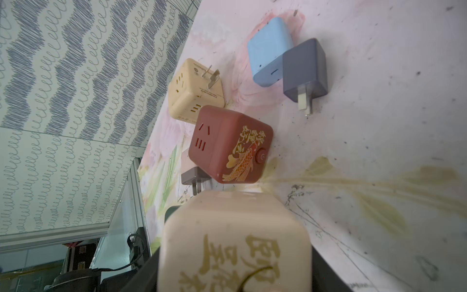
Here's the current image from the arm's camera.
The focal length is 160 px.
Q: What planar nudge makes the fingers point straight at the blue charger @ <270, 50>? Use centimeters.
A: Move 3.4 cm to the right and 9.1 cm up to align with the blue charger @ <270, 50>.
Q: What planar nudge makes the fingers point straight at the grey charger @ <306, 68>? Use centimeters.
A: Move 5.5 cm to the right and 8.0 cm up to align with the grey charger @ <306, 68>.
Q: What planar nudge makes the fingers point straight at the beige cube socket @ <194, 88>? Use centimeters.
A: Move 4.5 cm to the left and 5.5 cm up to align with the beige cube socket @ <194, 88>.
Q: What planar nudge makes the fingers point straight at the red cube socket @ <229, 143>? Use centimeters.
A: Move 0.2 cm to the left and 3.0 cm up to align with the red cube socket @ <229, 143>.
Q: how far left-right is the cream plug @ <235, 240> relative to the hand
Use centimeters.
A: About 0.1 cm to the right.
